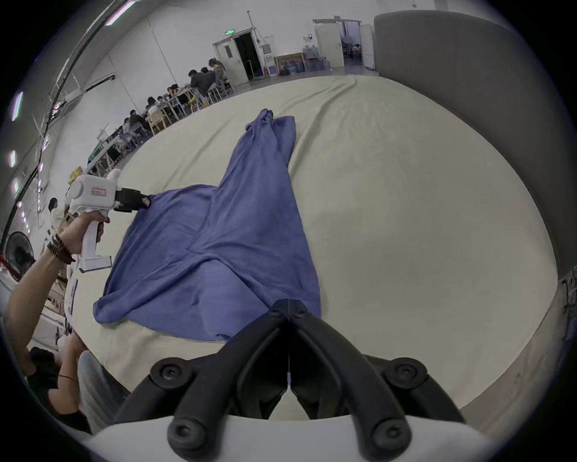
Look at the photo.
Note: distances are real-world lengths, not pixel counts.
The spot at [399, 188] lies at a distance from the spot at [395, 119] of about thirty centimetres.
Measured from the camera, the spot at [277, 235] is twenty-one centimetres away.
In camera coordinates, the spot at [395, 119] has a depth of thirty-four centimetres.
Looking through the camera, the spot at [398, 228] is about nineteen centimetres away.
